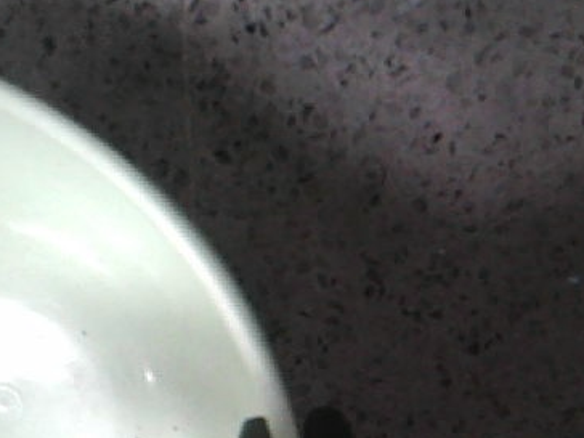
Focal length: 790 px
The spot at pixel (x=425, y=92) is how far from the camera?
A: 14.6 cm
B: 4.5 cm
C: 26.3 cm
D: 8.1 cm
A
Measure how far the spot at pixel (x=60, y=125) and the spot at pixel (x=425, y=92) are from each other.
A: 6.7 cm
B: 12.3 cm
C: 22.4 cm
A
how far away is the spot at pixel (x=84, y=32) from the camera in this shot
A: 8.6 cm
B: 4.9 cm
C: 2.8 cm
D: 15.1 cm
D
